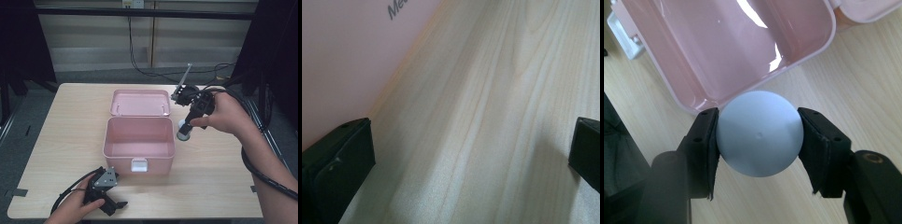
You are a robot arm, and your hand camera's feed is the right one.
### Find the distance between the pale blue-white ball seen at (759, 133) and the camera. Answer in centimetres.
9.1 cm

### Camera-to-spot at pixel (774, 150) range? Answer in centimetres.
9.1 cm

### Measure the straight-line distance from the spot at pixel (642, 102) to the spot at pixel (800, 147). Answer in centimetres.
28.2 cm

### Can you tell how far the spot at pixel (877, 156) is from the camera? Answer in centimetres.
7.2 cm

